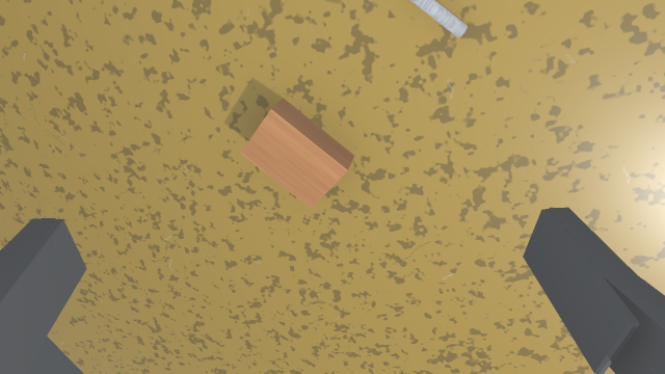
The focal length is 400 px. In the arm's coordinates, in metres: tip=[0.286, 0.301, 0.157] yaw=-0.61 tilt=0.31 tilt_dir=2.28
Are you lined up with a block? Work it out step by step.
Block: at (297, 154)
Going straight down, the gripper lands at: (375, 103)
Error right in the image ≈ -0.031 m
Error up in the image ≈ -0.022 m
Image right, in the arm's axes = (cos(yaw), sin(yaw)) = (cos(-0.61), sin(-0.61)) = (0.820, -0.573)
Image up, in the arm's axes = (-sin(yaw), cos(yaw)) = (0.573, 0.820)
Move = error right · image right + error up · image up = -0.031 · (0.820, -0.573) + (-0.022) · (0.573, 0.820) = (-0.038, 0.000) m
New position = tip + move = (0.286, 0.301) + (-0.038, 0.000) = (0.248, 0.301) m
Distance to move = √((-0.038)² + 0.000²) = 0.038 m
Lined up (within 0.02 m)? 0.038 ≥ 0.02, so no
